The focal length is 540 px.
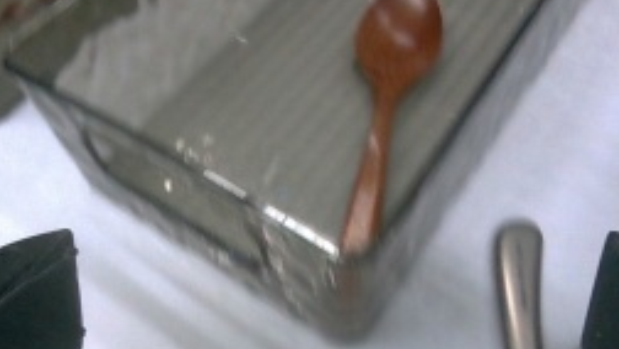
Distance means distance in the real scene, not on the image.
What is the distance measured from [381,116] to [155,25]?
0.368 feet

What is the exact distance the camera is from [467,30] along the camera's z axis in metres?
0.293

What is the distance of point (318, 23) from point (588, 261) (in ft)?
0.592

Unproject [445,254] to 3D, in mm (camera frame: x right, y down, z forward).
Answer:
(55, 33, 217)

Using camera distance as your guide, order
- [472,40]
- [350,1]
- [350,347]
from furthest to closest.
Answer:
[350,1]
[472,40]
[350,347]

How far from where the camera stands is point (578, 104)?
0.260m

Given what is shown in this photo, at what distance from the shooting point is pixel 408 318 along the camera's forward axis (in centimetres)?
20.2

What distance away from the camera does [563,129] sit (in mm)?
252

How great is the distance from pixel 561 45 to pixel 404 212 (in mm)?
190

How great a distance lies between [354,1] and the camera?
1.021ft

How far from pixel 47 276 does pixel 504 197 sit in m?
0.199

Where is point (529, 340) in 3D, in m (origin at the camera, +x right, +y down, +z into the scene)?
(0.078, 0.059, 0.191)

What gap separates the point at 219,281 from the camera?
0.704 ft

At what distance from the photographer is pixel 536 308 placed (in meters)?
0.199

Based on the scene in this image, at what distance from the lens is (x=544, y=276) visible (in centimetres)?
20.9

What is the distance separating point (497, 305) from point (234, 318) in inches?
3.97

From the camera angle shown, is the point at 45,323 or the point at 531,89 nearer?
the point at 45,323

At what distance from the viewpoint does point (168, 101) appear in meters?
0.274

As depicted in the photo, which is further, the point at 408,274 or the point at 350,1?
the point at 350,1

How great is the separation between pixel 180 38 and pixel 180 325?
14.2cm

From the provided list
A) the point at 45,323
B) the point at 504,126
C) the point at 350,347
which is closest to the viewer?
the point at 45,323

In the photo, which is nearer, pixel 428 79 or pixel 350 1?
pixel 428 79

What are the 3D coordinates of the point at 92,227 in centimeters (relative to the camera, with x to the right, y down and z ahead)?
(-9.8, 2.4, 23.4)
